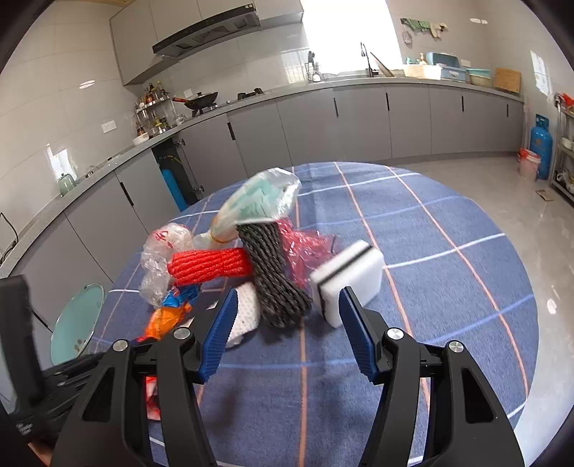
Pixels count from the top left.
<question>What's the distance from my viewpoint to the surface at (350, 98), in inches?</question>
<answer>54.2</answer>
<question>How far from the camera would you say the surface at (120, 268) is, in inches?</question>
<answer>33.1</answer>
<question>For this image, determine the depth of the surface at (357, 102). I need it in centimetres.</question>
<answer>138.8</answer>
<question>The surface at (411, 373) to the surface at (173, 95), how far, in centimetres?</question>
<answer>256.5</answer>
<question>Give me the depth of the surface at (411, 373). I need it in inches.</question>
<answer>2.0</answer>
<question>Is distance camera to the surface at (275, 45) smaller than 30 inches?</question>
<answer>no</answer>
